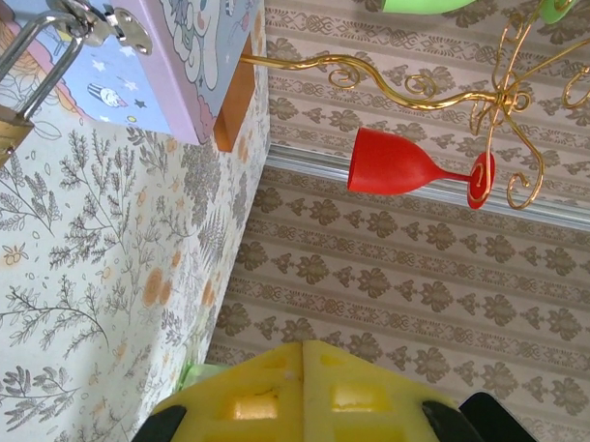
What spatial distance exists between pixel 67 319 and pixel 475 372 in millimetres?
746

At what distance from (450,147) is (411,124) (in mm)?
102

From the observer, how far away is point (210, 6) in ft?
0.621

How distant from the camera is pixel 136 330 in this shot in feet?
1.189

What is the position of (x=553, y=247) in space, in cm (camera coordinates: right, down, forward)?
(60.1, 6.1, 86.4)

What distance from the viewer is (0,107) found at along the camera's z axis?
150 mm

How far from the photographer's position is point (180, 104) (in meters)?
0.185

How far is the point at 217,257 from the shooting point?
61.0 centimetres

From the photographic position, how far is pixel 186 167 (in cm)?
40.2

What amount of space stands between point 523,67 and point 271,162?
1.768 ft

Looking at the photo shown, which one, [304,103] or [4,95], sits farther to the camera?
[304,103]

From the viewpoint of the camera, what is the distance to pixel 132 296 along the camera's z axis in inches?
13.39

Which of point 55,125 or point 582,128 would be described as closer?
point 55,125

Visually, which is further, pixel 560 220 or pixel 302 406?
pixel 560 220

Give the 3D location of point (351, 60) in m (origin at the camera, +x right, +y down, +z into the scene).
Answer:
(0.064, -0.181, 0.424)

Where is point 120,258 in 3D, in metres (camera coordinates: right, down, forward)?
(-0.141, 0.031, 0.304)

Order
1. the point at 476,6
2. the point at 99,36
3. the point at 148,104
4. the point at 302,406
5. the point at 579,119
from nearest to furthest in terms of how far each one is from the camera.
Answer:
the point at 302,406 → the point at 99,36 → the point at 148,104 → the point at 476,6 → the point at 579,119

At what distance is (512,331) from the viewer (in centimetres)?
77.6

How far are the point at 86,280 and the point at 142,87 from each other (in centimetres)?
15.3

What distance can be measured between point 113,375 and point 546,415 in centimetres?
78.4

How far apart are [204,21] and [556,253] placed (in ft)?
3.113

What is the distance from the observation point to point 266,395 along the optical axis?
71 millimetres

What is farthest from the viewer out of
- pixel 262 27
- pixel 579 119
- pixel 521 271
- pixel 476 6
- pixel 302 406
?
pixel 521 271
